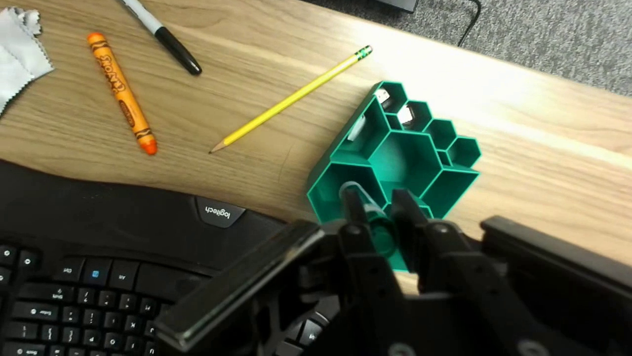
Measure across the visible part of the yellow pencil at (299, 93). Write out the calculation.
Actual span: about 18.6 cm
Endpoints: (209, 152), (371, 47)
Apparent span = sqrt((371 - 209)^2 + (152 - 47)^2) = 193 px
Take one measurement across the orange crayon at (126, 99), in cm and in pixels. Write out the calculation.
Actual span: about 11.9 cm
Endpoints: (93, 33), (153, 154)
Apparent span = sqrt((153 - 93)^2 + (154 - 33)^2) = 135 px
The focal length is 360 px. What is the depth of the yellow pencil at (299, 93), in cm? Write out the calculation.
Depth = focal length * actual span / apparent span = 360 * 18.6 / 193 = 34.7 cm
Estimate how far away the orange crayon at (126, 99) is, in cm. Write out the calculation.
Depth = focal length * actual span / apparent span = 360 * 11.9 / 135 = 31.7 cm
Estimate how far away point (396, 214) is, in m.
0.154
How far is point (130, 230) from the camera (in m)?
0.339
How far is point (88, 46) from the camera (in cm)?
34.6
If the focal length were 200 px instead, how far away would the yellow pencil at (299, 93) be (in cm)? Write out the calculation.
Depth = focal length * actual span / apparent span = 200 * 18.6 / 193 = 19.3 cm
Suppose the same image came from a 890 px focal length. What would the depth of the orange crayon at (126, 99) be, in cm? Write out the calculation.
Depth = focal length * actual span / apparent span = 890 * 11.9 / 135 = 78.5 cm
